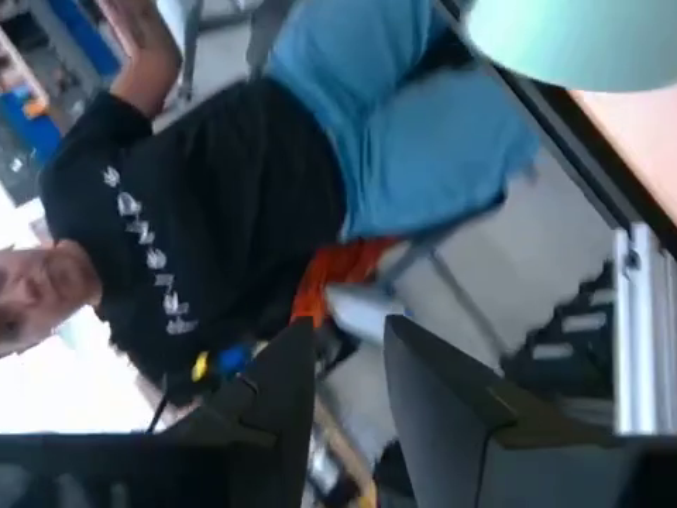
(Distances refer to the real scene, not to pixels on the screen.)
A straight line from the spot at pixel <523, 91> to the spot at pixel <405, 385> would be eight inches long.
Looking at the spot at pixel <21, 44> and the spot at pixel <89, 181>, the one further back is the spot at pixel <21, 44>.
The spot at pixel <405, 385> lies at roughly four inches from the camera.
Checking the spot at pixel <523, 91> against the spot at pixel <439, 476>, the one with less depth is the spot at pixel <439, 476>.
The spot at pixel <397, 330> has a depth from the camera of four inches.
